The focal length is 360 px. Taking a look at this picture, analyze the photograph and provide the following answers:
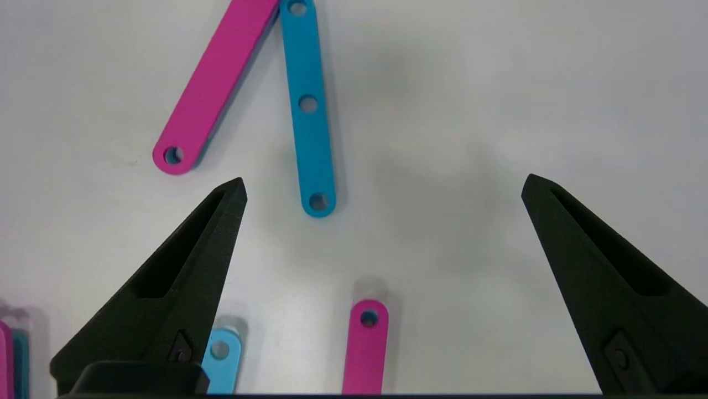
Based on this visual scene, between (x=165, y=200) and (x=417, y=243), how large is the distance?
135mm

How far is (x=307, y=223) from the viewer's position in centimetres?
19.1

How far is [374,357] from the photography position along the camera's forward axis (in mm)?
178

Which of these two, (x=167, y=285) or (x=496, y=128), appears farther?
(x=496, y=128)

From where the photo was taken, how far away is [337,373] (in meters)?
0.190

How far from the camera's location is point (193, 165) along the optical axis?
18.4 centimetres

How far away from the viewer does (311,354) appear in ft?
0.622

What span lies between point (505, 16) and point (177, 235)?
0.205m

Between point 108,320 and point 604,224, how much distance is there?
0.118 metres

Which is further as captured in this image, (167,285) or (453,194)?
(453,194)

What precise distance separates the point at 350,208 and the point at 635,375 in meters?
0.138

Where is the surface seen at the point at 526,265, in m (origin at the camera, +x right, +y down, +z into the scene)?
(0.094, 0.034, 0.201)

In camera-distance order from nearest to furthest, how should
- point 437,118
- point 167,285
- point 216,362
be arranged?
point 167,285 → point 216,362 → point 437,118

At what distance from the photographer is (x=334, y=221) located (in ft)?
0.631

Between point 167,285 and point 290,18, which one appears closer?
point 167,285

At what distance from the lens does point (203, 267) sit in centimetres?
8.9

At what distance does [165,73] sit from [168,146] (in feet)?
0.144

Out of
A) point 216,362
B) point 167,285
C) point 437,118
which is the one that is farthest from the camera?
point 437,118

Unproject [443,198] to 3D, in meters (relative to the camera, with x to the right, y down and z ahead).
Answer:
(0.047, -0.003, 0.197)

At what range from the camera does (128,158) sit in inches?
7.31

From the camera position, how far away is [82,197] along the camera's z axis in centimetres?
18.4

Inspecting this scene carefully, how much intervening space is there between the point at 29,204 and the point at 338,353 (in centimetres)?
17.5

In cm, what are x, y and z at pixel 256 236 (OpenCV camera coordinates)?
(-5.3, 1.7, 18.9)
